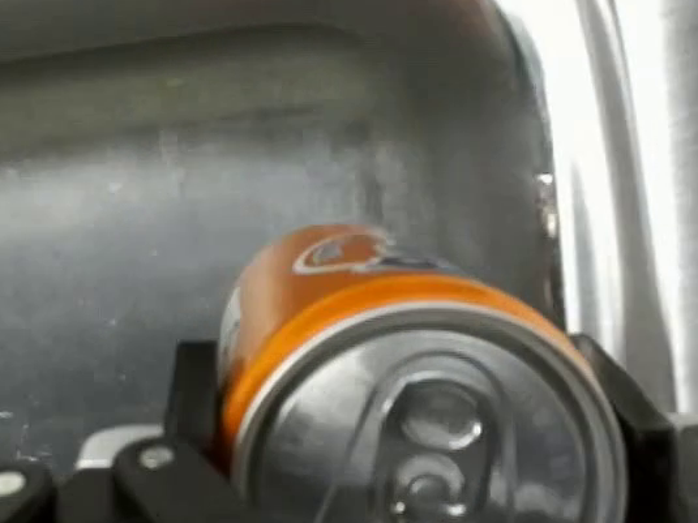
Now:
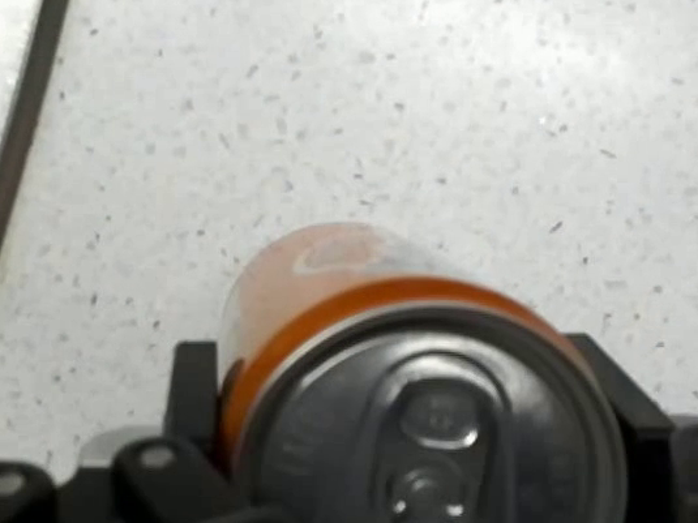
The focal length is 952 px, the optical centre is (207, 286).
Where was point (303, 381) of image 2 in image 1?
moved
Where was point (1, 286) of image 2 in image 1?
out of view
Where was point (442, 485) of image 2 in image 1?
moved
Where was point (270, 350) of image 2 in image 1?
moved
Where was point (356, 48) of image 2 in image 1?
out of view
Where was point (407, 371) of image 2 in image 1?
moved
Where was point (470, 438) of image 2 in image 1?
moved
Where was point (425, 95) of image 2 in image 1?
out of view
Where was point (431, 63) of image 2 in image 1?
out of view
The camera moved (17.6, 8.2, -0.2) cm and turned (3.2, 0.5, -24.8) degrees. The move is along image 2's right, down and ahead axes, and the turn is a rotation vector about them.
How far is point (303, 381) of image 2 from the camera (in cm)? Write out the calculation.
Match in image 1: it moved, so can't triangulate
Depth by eye ≈ 13.8 cm
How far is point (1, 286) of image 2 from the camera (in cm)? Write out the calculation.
Match in image 1: out of view, so can't triangulate
Depth by eye ≈ 24.2 cm
